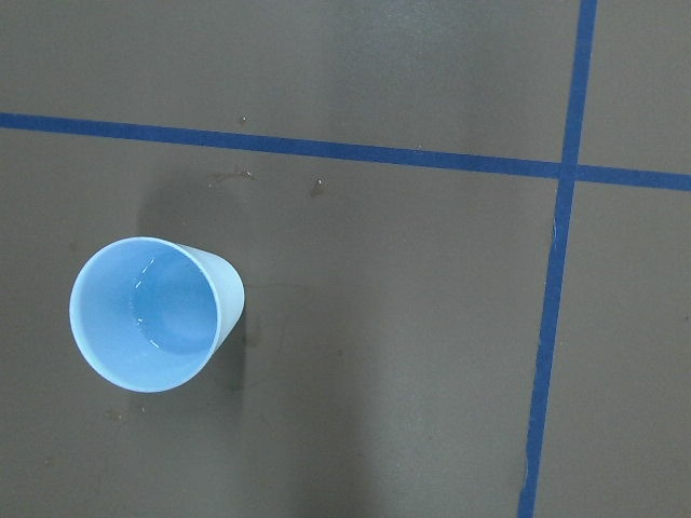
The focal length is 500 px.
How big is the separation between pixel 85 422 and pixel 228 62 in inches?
10.13

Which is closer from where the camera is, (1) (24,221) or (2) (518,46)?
(2) (518,46)

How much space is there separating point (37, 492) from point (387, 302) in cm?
27.3

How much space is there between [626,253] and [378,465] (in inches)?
8.13

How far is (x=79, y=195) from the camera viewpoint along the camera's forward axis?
329 millimetres

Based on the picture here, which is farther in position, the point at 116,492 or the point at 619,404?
the point at 116,492

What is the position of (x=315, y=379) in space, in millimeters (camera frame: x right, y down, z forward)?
(-19, 79, 323)

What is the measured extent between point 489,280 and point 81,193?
271 mm

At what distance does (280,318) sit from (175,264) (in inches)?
2.92

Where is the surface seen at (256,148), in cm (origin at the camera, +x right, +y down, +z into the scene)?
(-5.7, -7.0, 32.0)

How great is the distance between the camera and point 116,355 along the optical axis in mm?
263

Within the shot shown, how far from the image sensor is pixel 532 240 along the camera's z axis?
311mm

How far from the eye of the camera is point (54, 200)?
13.00 inches

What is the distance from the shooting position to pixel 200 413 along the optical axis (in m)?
0.329

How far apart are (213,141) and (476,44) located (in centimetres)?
17.7

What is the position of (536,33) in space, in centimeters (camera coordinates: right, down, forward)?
(11.7, -13.8, 30.6)

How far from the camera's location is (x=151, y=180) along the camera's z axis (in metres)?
0.325

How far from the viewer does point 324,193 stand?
12.52 inches

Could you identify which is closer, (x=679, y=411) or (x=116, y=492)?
(x=679, y=411)

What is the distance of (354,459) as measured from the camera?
1.063ft

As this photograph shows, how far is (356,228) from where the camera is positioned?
31.8cm
